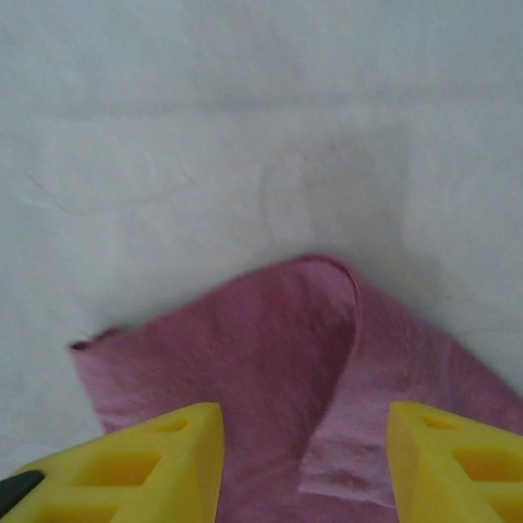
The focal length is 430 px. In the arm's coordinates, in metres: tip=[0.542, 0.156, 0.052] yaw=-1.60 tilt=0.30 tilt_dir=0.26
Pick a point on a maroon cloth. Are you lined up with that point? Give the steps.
Maroon cloth: at (305, 351)
Going straight down, the gripper lands at: (312, 370)
Gap right in the image ≈ -0.002 m
Gap up in the image ≈ 0.006 m
Image right, in the arm's axes = (cos(yaw), sin(yaw)) = (cos(-1.60), sin(-1.60)) = (-0.029, -1.000)
Image up, in the arm's axes = (-sin(yaw), cos(yaw)) = (1.000, -0.029)
Move = gap right × image right + gap up × image up = -0.002 × (-0.029, -1.000) + 0.006 × (1.000, -0.029) = (0.006, 0.002) m
Goal = tip + move = (0.542, 0.156) + (0.006, 0.002) = (0.548, 0.158) m
Distance to move = √(0.006² + 0.002²) = 0.006 m
Lined up (within 0.02 m)? 0.006 < 0.02, so yes
